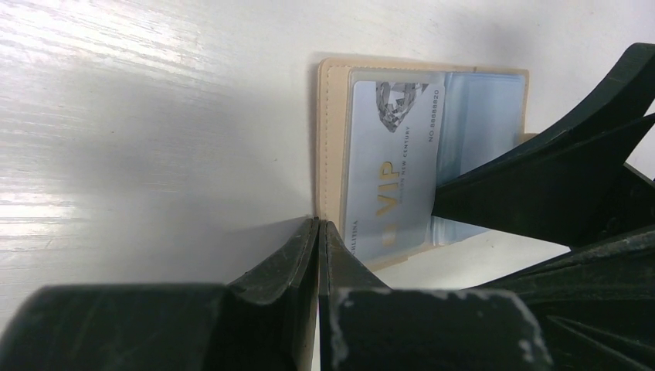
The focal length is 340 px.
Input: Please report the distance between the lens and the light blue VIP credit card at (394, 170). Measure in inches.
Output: 7 in.
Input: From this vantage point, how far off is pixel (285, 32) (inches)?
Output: 5 in.
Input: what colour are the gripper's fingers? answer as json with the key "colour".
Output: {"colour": "black"}
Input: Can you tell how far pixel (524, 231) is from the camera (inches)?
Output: 7 in.
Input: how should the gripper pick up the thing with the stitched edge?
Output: pinch it gently by an edge
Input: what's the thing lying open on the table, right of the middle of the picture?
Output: a beige card holder
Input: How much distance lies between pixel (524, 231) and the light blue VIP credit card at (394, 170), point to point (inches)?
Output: 3 in.
